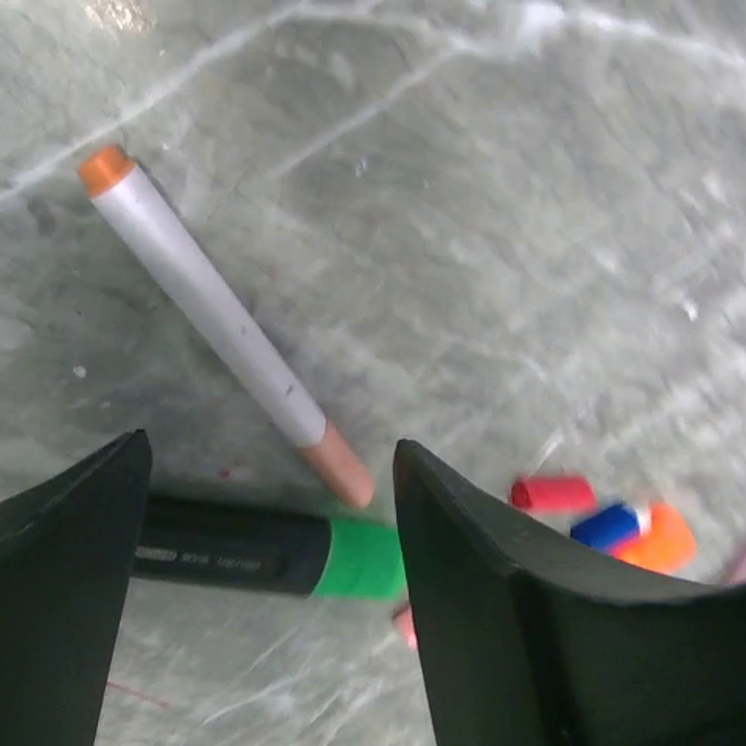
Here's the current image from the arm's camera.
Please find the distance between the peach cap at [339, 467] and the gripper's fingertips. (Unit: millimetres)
39 mm

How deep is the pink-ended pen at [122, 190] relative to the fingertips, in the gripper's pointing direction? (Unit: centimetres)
3.4 cm

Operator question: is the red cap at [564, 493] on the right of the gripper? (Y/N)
Y

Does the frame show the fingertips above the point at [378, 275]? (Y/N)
N

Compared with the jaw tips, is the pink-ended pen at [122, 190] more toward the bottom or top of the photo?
top

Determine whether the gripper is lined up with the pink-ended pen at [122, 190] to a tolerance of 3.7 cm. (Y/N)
N

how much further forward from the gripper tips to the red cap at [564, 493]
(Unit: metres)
0.027 m

